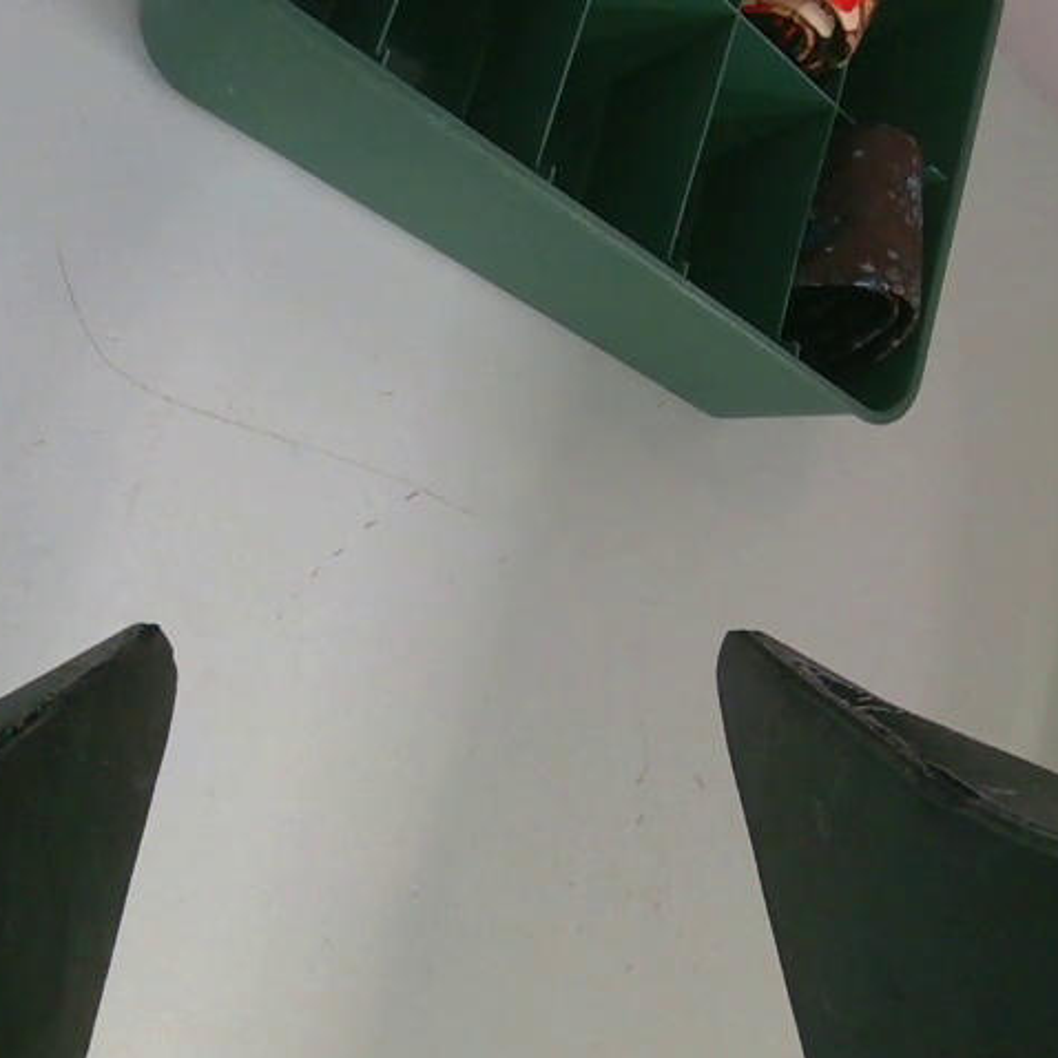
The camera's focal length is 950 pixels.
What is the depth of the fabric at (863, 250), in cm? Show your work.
True span: about 4.2 cm
Endpoints: (807, 237), (921, 264)
Span in pixels = sqrt((921 - 807)^2 + (264 - 237)^2) = 117 px
Distance = focal length * true span / span in pixels = 950 * 4.2 / 117 = 34.1 cm
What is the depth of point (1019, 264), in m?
0.566
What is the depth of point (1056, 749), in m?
0.593
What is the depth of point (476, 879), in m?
0.362
